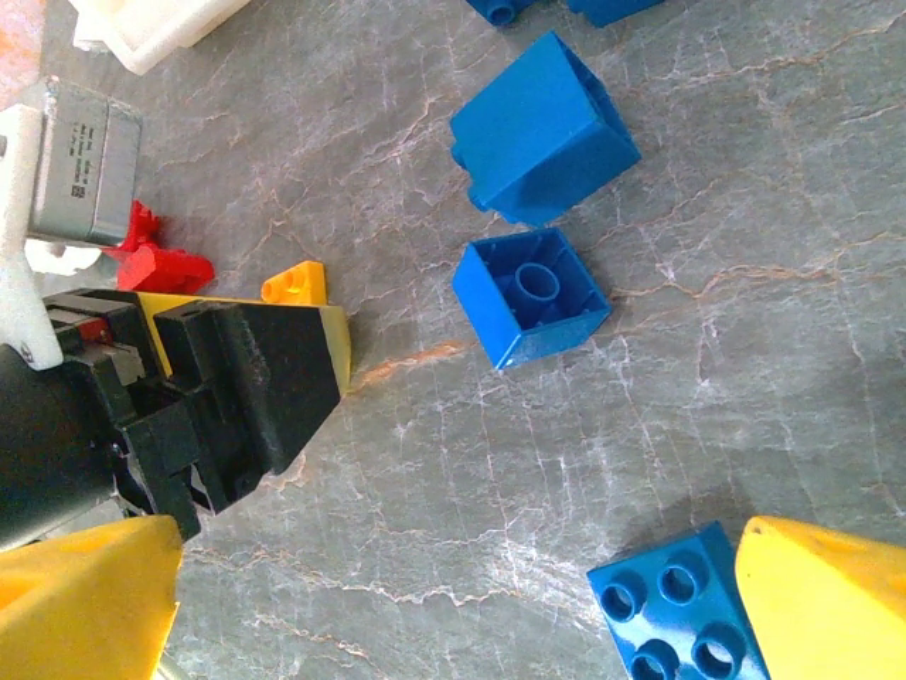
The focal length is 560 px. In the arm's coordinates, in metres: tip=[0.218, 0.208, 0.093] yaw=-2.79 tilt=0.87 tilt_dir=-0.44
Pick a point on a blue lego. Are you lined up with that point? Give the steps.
Blue lego: pixel (671, 602)
Where the gripper would land if lowered straight down: (640, 488)
Offset right in the image ≈ 0.013 m
Offset up in the image ≈ -0.022 m
Image right, in the arm's axes = (cos(yaw), sin(yaw)) = (cos(-2.79), sin(-2.79)) = (-0.939, -0.344)
Image up, in the arm's axes = (-sin(yaw), cos(yaw)) = (0.344, -0.939)
Move = offset right × image right + offset up × image up = 0.013 × (-0.939, -0.344) + (-0.022) × (0.344, -0.939) = (-0.020, 0.016) m
Target = tip + move = (0.218, 0.208) + (-0.020, 0.016) = (0.198, 0.224) m
Distance to move = √((-0.020)² + 0.016²) = 0.026 m
Lined up (within 0.02 m)? 0.026 ≥ 0.02, so no
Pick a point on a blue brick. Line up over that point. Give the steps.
Blue brick: pixel (542, 135)
Where the gripper would land if lowered straight down: (640, 488)
Offset right in the image ≈ -0.008 m
Offset up in the image ≈ 0.094 m
Image right, in the arm's axes = (cos(yaw), sin(yaw)) = (cos(-2.79), sin(-2.79)) = (-0.939, -0.344)
Image up, in the arm's axes = (-sin(yaw), cos(yaw)) = (0.344, -0.939)
Move = offset right × image right + offset up × image up = -0.008 × (-0.939, -0.344) + 0.094 × (0.344, -0.939) = (0.040, -0.086) m
Target = tip + move = (0.218, 0.208) + (0.040, -0.086) = (0.258, 0.122) m
Distance to move = √(0.040² + (-0.086)²) = 0.095 m
Lined up before the move (within 0.02 m)? 0.095 ≥ 0.02, so no
